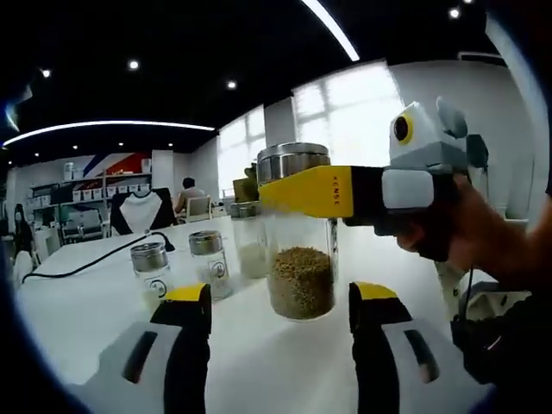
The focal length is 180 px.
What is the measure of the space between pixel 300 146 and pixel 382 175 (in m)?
0.052

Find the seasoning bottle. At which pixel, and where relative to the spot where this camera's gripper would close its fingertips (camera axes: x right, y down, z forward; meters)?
(299,250), offset (0.013, -0.024, -0.021)

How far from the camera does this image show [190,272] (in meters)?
0.298

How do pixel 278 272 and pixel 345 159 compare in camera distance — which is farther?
pixel 345 159

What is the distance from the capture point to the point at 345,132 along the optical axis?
7.490 ft

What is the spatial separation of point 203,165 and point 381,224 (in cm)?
516.4

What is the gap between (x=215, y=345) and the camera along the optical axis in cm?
12.2

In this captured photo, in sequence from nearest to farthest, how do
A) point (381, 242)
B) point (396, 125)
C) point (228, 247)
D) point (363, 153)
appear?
point (396, 125)
point (381, 242)
point (228, 247)
point (363, 153)

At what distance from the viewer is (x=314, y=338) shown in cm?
13.0

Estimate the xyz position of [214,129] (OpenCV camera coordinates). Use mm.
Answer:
(-1632, -1845, 3922)

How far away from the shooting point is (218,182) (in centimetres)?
427.1

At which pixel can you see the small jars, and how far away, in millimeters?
(151, 267), 144 millimeters

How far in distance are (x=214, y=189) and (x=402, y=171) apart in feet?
15.244

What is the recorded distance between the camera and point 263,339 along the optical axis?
134 millimetres

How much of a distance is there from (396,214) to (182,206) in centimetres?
290.6

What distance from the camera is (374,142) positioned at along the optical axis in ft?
6.722

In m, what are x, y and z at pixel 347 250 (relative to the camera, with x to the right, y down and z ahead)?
(0.141, 0.096, 0.364)

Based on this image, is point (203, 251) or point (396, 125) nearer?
point (396, 125)

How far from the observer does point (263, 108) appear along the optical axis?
312.2cm
